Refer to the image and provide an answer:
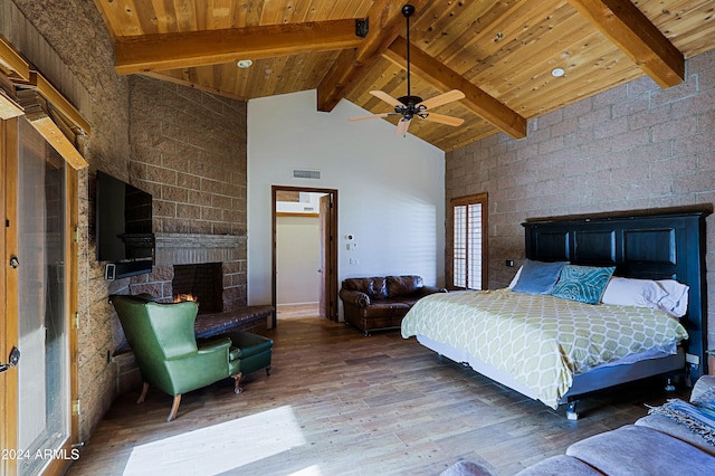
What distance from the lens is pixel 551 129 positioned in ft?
16.1

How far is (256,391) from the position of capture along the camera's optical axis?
335cm

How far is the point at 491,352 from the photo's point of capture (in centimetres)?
310

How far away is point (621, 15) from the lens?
308 centimetres

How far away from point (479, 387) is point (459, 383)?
0.19m

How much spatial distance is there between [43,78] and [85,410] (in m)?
2.19

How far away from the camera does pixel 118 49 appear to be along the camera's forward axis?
3197mm

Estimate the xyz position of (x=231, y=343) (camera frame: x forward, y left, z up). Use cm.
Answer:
(336, 120, -100)

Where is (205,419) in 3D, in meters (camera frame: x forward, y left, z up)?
(2.85, 1.23, -1.46)

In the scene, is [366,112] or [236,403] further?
[366,112]

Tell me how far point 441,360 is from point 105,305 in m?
3.47

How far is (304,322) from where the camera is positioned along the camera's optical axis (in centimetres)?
618

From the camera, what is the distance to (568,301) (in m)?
3.82

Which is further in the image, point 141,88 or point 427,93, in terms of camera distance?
point 427,93

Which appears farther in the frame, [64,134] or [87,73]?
[87,73]

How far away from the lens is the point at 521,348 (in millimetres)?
2828

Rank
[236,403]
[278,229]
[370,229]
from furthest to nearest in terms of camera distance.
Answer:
[278,229]
[370,229]
[236,403]

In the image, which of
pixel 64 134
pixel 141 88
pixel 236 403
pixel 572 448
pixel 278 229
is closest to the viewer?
pixel 572 448

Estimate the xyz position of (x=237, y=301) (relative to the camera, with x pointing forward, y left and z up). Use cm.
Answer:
(536, 182, -96)

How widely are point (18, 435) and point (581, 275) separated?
482 cm

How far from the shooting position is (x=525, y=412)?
295cm

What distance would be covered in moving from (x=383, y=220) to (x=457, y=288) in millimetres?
1976

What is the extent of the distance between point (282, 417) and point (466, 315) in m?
1.94
